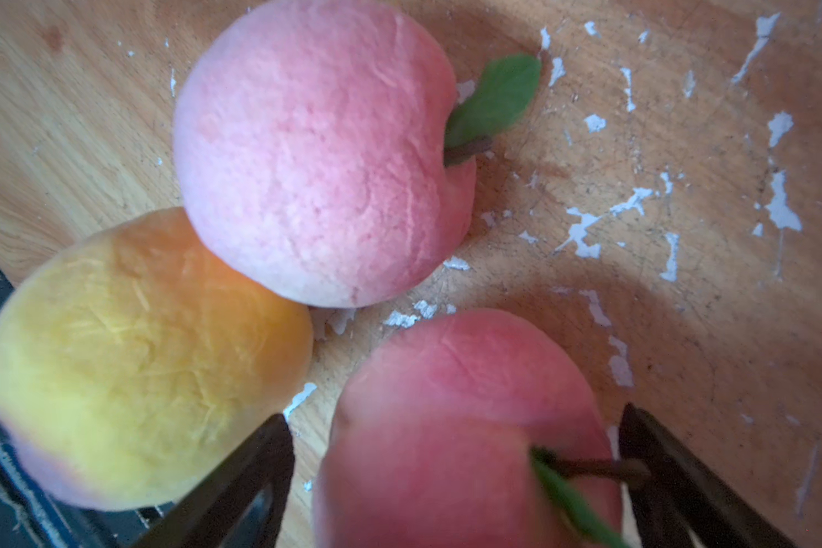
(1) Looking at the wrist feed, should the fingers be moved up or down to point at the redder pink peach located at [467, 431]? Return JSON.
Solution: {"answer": "up"}
